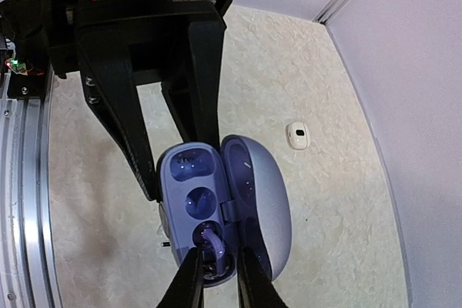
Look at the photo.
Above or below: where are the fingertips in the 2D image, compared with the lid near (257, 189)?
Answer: Below.
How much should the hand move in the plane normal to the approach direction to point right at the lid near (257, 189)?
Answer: 1.3 centimeters right and 2.8 centimeters up.
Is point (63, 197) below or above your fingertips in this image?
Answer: Above.
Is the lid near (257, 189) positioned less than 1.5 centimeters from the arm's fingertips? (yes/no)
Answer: No.
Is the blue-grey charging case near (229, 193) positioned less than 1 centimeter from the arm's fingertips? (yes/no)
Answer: No.
